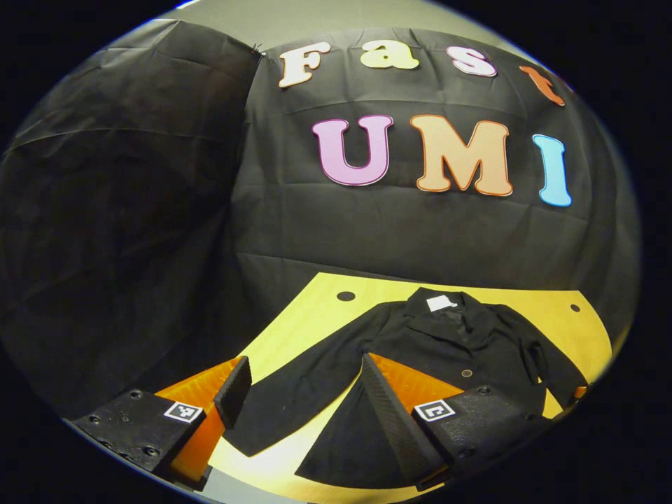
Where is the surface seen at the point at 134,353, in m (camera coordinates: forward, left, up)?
(0.348, 0.534, -0.320)

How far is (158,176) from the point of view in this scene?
0.46 meters

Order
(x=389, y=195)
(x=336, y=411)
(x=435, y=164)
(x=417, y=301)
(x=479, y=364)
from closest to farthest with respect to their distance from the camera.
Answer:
1. (x=336, y=411)
2. (x=479, y=364)
3. (x=417, y=301)
4. (x=435, y=164)
5. (x=389, y=195)

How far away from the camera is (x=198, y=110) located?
524 millimetres

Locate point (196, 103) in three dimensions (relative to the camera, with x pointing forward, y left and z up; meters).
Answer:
(0.498, 0.473, 0.619)

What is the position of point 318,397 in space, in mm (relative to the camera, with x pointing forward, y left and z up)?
(276, 20, -259)

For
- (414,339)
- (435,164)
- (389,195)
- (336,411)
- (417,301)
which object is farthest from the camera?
(389,195)

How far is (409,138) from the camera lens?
0.64 meters

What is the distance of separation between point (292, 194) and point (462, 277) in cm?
76.2

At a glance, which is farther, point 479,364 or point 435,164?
point 435,164

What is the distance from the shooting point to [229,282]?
889 mm

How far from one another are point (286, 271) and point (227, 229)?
338mm

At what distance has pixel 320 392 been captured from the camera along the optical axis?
28.8cm

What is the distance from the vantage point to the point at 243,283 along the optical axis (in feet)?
3.17

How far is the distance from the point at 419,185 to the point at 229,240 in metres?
0.81

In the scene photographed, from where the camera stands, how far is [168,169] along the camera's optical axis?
495 mm

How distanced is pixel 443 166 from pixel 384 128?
25.1cm

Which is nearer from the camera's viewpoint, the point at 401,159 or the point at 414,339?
the point at 414,339

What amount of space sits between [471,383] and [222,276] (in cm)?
94.1

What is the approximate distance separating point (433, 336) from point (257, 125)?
1.11 metres

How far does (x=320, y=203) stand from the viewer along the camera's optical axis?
0.85m

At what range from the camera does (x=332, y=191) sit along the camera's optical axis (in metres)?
0.83

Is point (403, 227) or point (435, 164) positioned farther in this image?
point (403, 227)
